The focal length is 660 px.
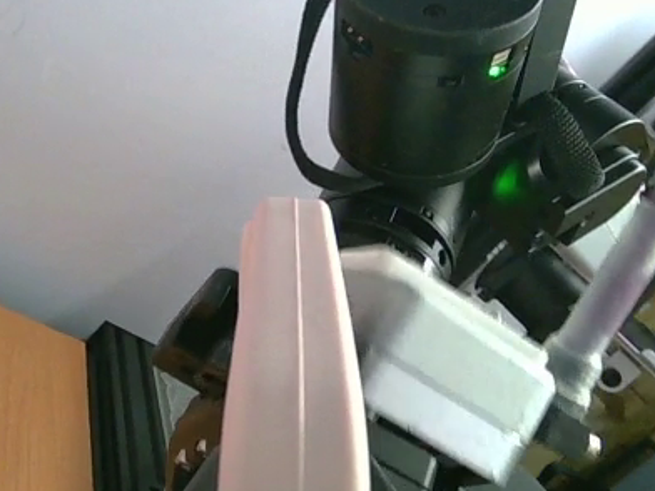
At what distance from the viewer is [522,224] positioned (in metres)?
0.259

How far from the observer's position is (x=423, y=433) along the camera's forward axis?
4.94 inches

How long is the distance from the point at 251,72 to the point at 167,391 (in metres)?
0.351

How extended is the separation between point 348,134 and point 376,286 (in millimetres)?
88

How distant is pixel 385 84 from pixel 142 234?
53.7cm

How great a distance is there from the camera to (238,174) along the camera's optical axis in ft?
2.225

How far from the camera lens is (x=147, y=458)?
23.18 inches

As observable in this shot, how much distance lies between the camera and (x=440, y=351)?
0.410 feet

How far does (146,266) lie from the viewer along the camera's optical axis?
69.9cm

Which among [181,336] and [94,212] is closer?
[181,336]

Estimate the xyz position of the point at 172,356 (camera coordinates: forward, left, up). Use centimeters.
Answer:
(19.7, 4.7, -3.4)

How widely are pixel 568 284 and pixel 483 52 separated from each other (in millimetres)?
317

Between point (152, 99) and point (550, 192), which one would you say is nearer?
point (550, 192)

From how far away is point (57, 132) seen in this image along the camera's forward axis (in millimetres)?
592

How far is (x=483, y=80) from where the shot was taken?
183 millimetres

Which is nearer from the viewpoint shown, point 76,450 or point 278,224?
point 278,224

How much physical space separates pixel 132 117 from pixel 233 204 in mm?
142

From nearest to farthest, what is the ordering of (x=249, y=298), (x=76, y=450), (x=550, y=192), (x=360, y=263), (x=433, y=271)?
(x=249, y=298)
(x=360, y=263)
(x=433, y=271)
(x=550, y=192)
(x=76, y=450)

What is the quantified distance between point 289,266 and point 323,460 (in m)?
0.028

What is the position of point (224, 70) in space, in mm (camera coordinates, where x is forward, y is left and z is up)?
(616, 98, 166)

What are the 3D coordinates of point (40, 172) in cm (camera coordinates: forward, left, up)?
(60.6, 27.4, 7.0)

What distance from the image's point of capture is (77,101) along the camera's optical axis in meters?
0.583

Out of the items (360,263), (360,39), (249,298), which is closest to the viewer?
(249,298)
